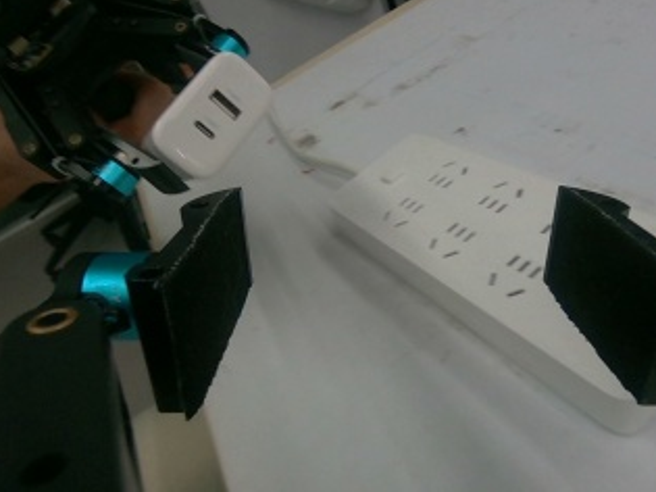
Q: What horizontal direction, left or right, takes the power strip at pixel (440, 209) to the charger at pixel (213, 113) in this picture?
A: left
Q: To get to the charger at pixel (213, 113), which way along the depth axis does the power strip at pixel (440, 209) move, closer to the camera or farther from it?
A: closer
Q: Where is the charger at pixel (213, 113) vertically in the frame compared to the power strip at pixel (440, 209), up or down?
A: up
